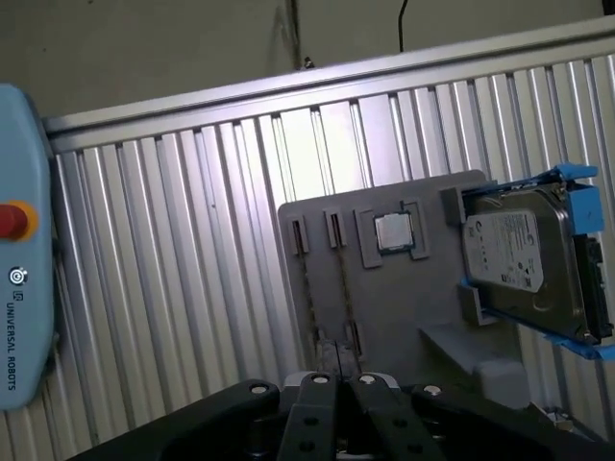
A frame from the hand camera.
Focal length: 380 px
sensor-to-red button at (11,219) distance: 12.5 inches.
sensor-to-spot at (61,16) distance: 40.4 inches.
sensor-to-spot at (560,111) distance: 14.8 inches.
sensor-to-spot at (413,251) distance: 14.2 inches.
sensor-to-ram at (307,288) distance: 14.5 inches.
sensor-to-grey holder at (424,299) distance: 14.6 inches.
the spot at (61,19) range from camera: 40.4 inches.
